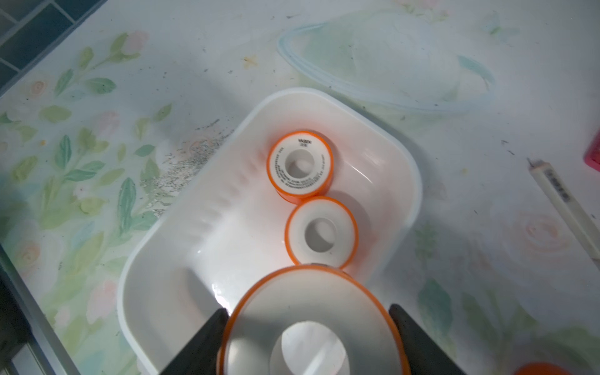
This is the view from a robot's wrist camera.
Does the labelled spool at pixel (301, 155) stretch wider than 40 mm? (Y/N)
Y.
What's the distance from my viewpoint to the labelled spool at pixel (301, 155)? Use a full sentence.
Relative to the camera, the labelled spool at pixel (301, 155) sits at a depth of 230 mm.
